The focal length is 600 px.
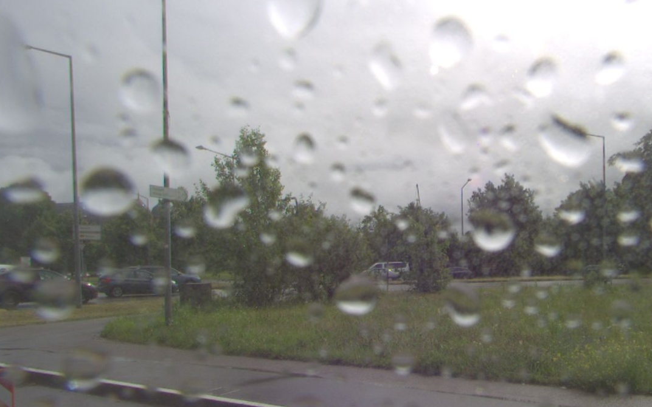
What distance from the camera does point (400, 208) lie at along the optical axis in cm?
6311

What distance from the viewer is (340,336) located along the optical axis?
10.2 metres

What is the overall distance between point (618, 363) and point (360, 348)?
4064 millimetres

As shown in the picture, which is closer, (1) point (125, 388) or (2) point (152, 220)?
(1) point (125, 388)

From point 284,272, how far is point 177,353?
11962 millimetres

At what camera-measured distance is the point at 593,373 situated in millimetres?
6132

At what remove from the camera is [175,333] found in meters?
11.9

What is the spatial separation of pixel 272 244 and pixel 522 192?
46.8 meters

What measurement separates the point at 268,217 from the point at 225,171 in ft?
6.83

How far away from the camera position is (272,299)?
20385mm

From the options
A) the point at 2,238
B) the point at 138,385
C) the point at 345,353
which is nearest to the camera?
the point at 138,385

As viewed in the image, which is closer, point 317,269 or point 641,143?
point 317,269

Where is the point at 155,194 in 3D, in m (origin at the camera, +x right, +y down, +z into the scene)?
(-3.65, -0.16, 13.68)

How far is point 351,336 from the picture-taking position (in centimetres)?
999

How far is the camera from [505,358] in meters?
7.40

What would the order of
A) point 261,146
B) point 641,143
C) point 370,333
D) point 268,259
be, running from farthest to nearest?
point 641,143
point 261,146
point 268,259
point 370,333

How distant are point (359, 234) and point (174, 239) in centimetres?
5257

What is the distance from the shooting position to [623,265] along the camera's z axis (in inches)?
2853

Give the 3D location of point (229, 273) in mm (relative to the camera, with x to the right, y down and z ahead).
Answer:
(-3127, 2249, 20134)

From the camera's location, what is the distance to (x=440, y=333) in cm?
1028

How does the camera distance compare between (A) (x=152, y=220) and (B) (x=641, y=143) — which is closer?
(B) (x=641, y=143)

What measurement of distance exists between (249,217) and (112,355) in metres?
10.3

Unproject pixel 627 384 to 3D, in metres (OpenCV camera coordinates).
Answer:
(3.26, 1.87, 5.98)
